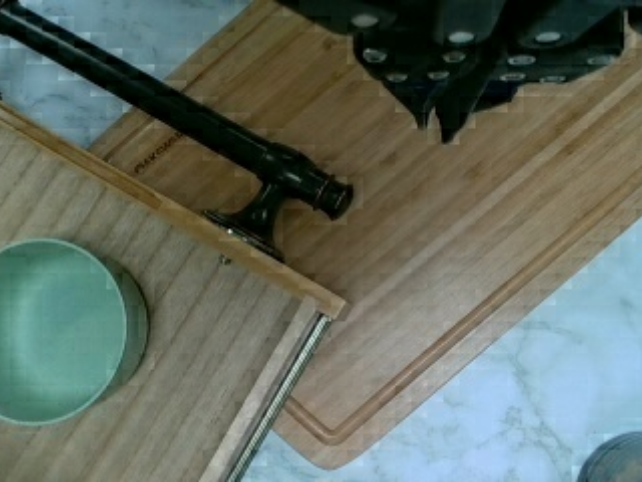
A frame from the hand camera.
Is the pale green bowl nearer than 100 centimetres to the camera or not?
yes
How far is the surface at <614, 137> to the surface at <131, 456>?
approximately 39.2 centimetres
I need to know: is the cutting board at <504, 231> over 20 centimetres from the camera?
yes
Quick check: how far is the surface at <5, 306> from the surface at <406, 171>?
approximately 28.9 centimetres
